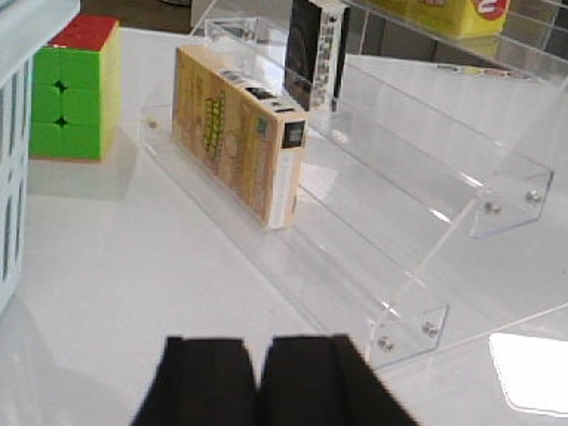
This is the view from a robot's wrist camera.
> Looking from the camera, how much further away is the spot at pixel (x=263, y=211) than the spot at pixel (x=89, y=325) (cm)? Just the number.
9.6
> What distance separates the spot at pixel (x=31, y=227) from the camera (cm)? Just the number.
47.8
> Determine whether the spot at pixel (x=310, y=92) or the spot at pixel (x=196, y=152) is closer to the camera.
spot at pixel (x=310, y=92)
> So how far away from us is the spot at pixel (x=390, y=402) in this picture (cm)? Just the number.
9.3
